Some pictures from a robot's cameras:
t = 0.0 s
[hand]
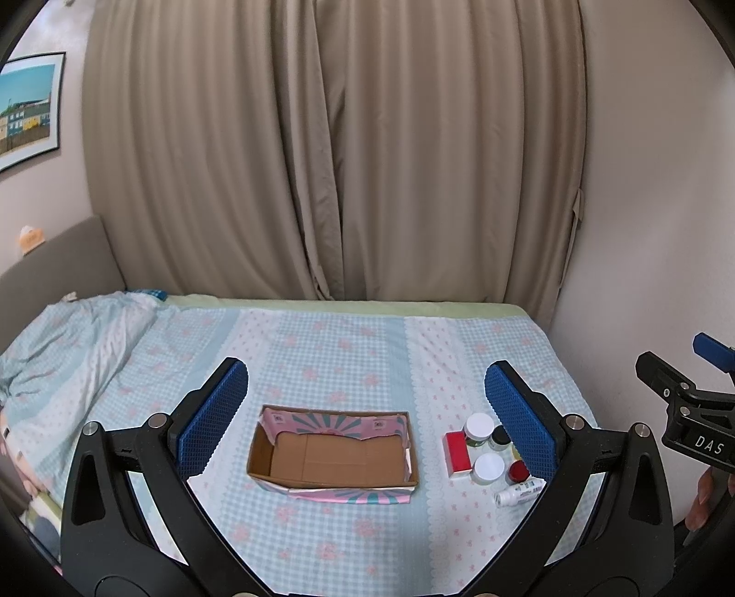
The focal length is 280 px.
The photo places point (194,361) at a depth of 30 in.
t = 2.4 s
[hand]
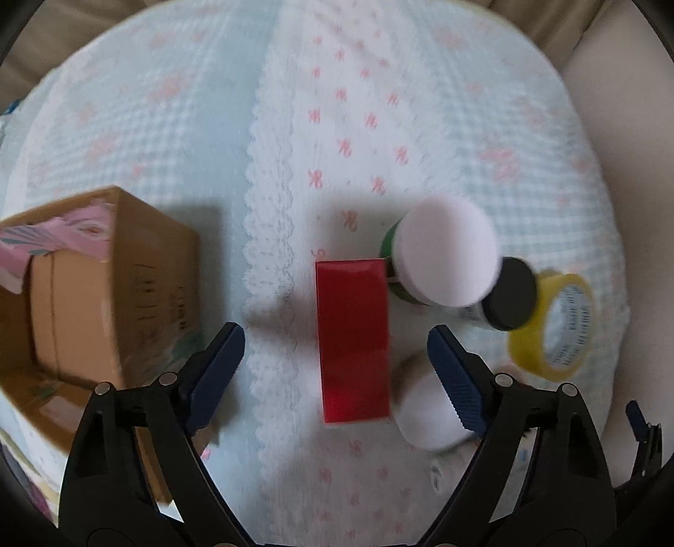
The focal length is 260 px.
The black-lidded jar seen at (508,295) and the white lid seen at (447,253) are 2 in apart.
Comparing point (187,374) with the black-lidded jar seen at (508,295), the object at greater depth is the black-lidded jar seen at (508,295).
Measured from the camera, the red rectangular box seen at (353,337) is 4 in away.
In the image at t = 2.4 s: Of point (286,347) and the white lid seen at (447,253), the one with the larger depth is point (286,347).
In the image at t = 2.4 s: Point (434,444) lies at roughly 5 in from the camera.
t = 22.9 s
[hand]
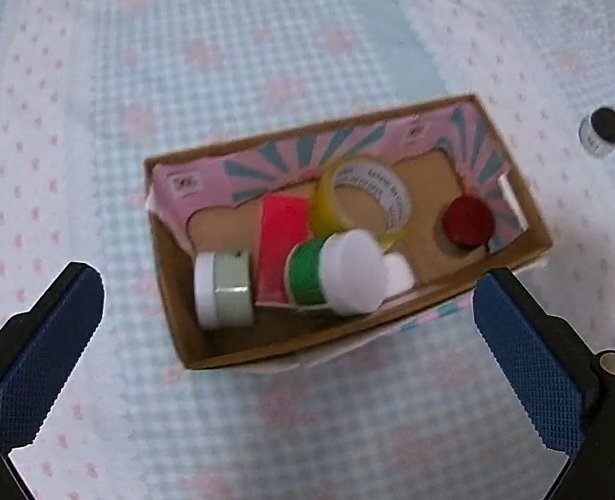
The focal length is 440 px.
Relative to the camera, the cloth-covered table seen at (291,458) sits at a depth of 14 in.
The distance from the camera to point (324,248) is 13 in.
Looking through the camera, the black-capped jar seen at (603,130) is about 18 in away.
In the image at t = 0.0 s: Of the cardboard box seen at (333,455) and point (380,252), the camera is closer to the cardboard box seen at (333,455).
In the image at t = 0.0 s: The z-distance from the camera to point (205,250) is 39 in.
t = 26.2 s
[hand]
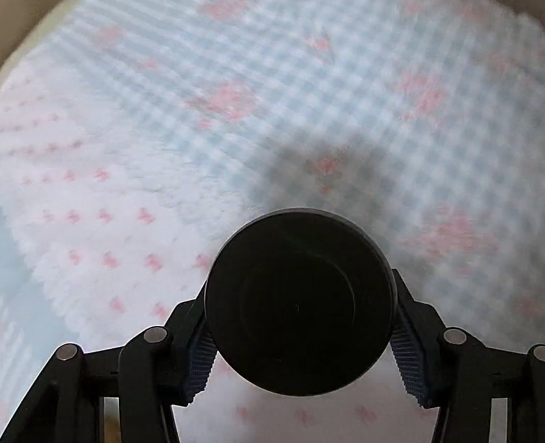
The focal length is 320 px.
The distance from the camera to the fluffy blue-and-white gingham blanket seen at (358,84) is 8 in.
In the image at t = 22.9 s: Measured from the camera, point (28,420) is 3 in away.
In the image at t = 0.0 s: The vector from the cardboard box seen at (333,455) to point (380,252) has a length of 27 in.
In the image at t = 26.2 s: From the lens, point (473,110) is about 7 in away.
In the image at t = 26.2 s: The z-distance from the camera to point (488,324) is 6 in.
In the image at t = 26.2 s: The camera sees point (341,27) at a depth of 9 in.
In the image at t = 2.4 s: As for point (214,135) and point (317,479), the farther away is point (214,135).
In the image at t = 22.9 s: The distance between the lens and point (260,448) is 14 in.
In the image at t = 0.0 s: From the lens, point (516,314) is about 40 in away.
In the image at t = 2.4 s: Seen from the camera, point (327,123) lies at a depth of 7 in.
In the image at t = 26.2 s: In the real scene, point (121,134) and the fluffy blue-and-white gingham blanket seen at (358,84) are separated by 8 in, point to point.
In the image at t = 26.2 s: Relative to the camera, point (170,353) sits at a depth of 3 in.
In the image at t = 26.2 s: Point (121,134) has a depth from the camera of 9 in.
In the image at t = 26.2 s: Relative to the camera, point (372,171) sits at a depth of 8 in.
